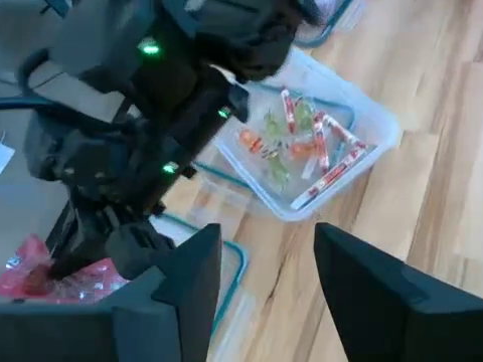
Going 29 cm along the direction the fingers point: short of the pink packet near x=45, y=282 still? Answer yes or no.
No

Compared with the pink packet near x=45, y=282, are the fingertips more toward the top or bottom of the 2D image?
The fingertips are closer to the top edge than the pink packet near x=45, y=282.

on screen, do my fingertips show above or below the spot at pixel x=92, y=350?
In the camera image, the fingertips are above the spot at pixel x=92, y=350.

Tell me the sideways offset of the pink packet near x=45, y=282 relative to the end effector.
18.1 cm to the left to line up with the pink packet near x=45, y=282.

